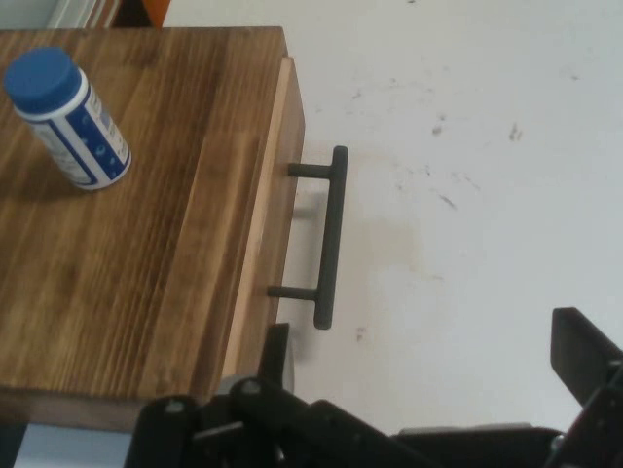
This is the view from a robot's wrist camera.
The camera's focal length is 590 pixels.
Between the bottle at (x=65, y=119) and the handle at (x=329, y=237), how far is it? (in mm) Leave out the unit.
229

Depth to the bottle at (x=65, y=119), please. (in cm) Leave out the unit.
40.9

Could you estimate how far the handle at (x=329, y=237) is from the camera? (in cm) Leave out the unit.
51.7

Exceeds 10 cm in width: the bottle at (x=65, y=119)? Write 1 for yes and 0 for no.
0

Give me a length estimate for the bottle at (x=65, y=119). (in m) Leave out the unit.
0.113

